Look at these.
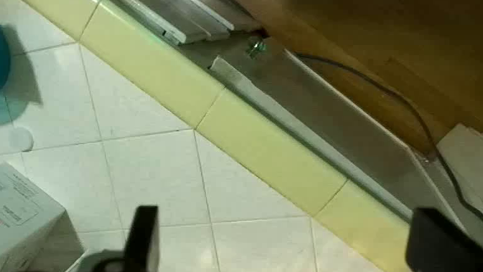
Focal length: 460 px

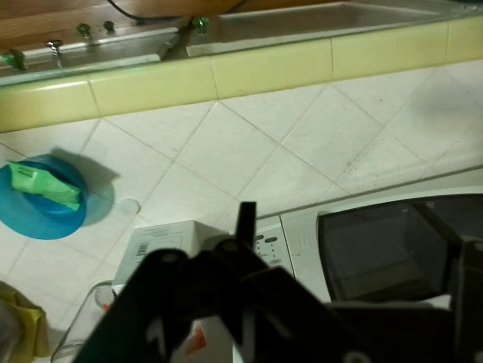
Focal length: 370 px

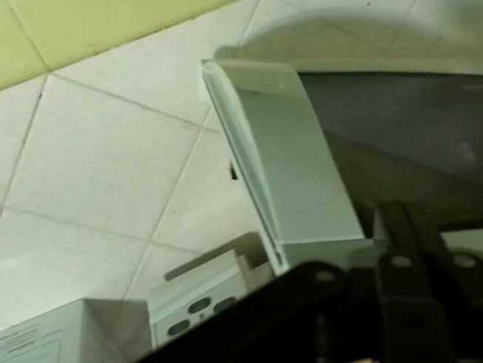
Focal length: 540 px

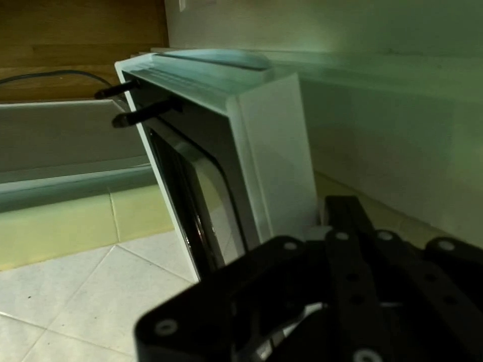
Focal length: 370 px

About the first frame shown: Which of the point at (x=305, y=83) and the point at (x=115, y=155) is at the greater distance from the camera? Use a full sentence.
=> Seen from the camera, of the point at (x=305, y=83) and the point at (x=115, y=155) the further one is the point at (x=305, y=83).
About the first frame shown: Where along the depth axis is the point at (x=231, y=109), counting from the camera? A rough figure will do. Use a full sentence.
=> The scene depth at the point at (x=231, y=109) is 48 centimetres.
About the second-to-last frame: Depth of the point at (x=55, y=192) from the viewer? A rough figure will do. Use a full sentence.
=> The picture puts the point at (x=55, y=192) at a depth of 41 centimetres.
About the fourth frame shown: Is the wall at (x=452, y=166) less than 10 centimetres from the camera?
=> no
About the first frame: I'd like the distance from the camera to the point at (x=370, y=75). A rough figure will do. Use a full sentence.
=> The camera sees the point at (x=370, y=75) at a depth of 137 centimetres.
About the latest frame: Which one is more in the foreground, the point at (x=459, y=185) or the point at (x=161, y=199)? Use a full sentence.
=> Comparing the point at (x=459, y=185) and the point at (x=161, y=199), the smaller distance from the camera belongs to the point at (x=459, y=185).
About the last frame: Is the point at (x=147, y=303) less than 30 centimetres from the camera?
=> no
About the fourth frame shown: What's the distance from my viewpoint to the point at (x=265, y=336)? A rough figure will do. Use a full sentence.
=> The depth of the point at (x=265, y=336) is 11 centimetres.
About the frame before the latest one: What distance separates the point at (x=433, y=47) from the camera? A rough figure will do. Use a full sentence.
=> The point at (x=433, y=47) appears at a camera distance of 42 centimetres.
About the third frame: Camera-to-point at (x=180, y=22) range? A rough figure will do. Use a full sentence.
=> Seen from the camera, the point at (x=180, y=22) lies at a depth of 37 centimetres.
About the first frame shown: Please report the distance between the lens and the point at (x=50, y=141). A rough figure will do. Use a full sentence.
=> Looking through the camera, the point at (x=50, y=141) is about 52 centimetres away.
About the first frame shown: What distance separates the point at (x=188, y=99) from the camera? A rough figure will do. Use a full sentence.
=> Looking through the camera, the point at (x=188, y=99) is about 48 centimetres away.
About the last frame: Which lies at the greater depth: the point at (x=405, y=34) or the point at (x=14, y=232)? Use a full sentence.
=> Of the point at (x=405, y=34) and the point at (x=14, y=232), the one with the larger depth is the point at (x=14, y=232).
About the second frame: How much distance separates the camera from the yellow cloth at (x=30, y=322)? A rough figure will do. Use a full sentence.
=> The yellow cloth at (x=30, y=322) has a depth from the camera of 62 centimetres.
